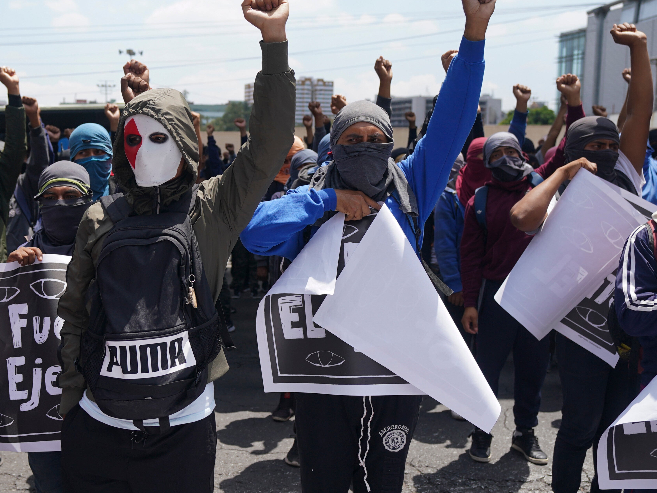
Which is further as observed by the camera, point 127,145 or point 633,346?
point 633,346

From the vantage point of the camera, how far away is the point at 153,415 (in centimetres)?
197

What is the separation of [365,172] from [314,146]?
5.12 metres

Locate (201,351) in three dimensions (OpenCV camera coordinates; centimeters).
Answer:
(-42, 35, 208)

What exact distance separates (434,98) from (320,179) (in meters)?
0.63

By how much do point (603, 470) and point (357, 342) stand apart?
109 centimetres

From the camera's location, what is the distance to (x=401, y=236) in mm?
2490

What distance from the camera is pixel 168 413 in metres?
2.00

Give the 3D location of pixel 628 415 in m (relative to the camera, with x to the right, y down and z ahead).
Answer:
(1.10, 0.62, 2.43)

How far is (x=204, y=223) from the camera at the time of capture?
218 cm

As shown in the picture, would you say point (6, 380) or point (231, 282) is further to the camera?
point (231, 282)

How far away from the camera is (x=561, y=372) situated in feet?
11.0

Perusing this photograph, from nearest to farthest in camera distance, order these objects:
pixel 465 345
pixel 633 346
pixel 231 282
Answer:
pixel 465 345
pixel 633 346
pixel 231 282

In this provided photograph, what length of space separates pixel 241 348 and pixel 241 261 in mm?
2439

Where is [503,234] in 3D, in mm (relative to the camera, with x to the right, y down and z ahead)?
(1134, -83, 4197)

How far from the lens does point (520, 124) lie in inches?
229

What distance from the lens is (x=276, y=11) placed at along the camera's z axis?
2081 mm

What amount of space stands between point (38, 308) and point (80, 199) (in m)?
0.57

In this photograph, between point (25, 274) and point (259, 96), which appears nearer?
point (259, 96)

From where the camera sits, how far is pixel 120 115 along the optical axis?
7.67 ft

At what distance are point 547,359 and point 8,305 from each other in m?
3.30

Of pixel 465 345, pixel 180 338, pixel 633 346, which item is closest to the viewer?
pixel 180 338

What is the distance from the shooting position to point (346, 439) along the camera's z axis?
2547 millimetres
